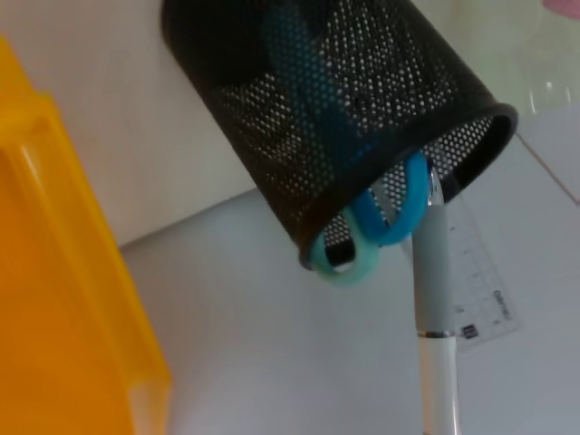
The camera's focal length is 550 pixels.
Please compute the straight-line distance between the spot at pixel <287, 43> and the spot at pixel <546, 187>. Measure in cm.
32.7
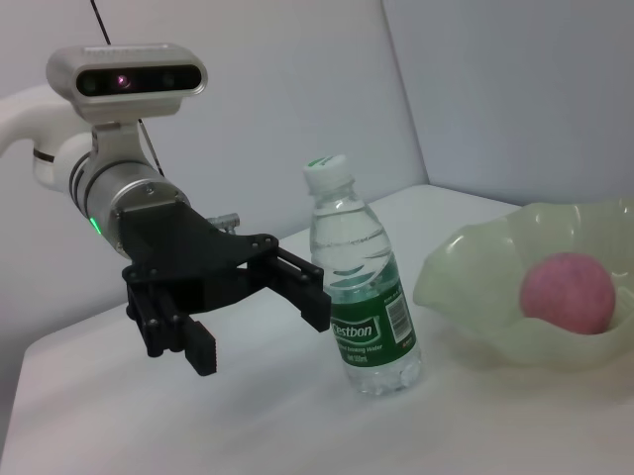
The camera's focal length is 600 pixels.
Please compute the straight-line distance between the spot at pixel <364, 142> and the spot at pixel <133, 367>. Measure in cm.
46.0
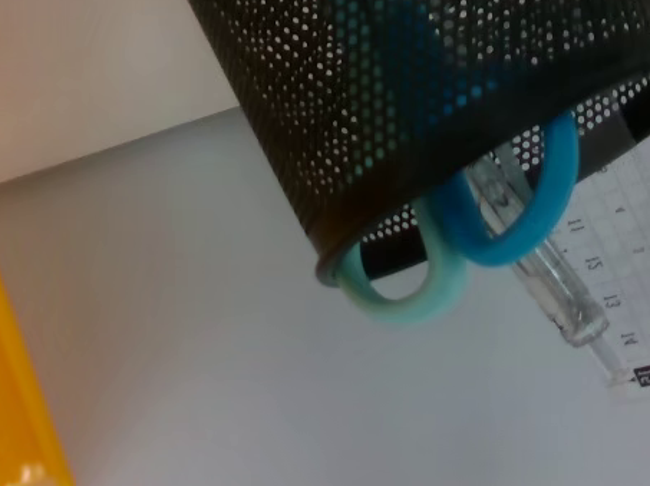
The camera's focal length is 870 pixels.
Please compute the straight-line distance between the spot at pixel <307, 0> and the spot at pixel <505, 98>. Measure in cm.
3.9
